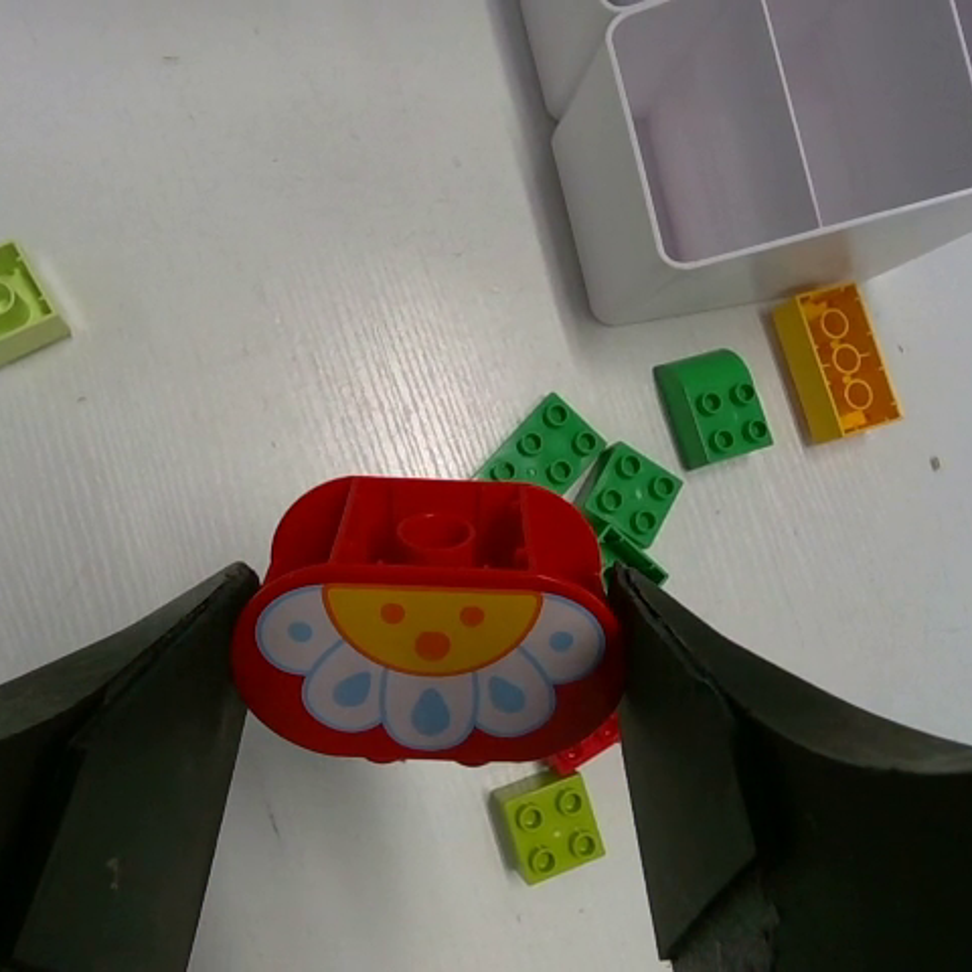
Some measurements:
With respect to the green brick at pixel (x=707, y=389), where is the red lego at pixel (x=430, y=618) in depth from the camera: closer or farther?
=> closer
Can you tell me if the red lego at pixel (x=430, y=618) is right or left of the green brick at pixel (x=707, y=389) in this shot?
=> left
To place the red lego at pixel (x=430, y=618) at the green brick at pixel (x=707, y=389), would a person move it down or up in the picture?
=> up
is a 4cm opening between the fingers wide enough for the red lego at pixel (x=430, y=618)?
=> no
Does the green brick at pixel (x=707, y=389) measure wider than 6.2cm?
=> no
